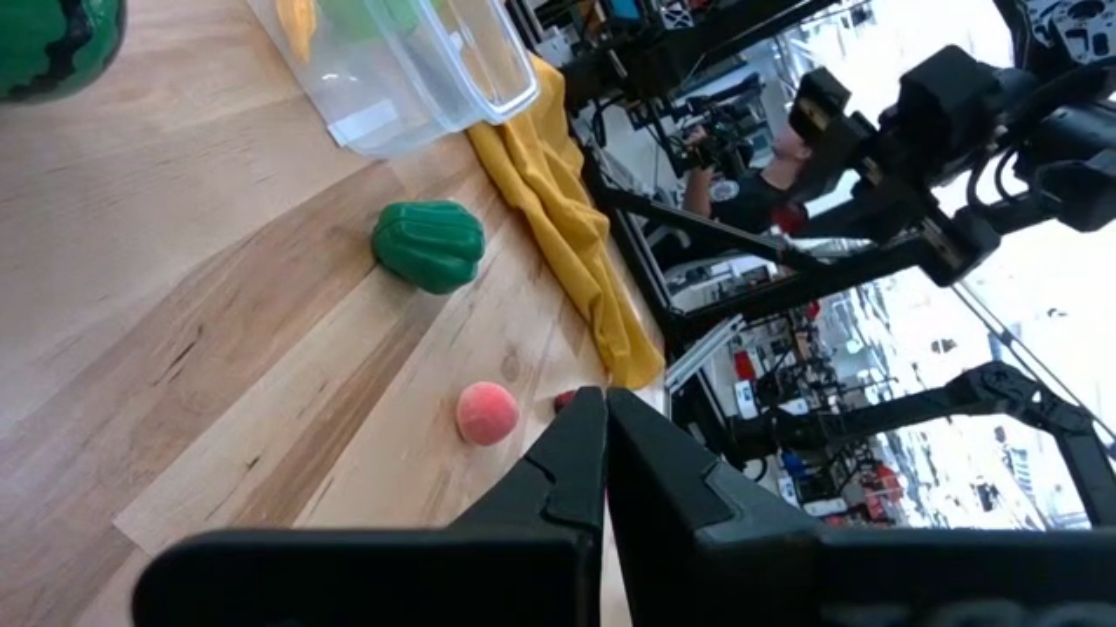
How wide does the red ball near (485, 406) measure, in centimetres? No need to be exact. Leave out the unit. 3
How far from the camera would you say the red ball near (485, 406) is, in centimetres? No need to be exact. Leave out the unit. 30
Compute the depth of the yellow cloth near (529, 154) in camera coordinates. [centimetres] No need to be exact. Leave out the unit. 50
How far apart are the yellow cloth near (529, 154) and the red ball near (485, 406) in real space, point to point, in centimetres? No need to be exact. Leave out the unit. 28
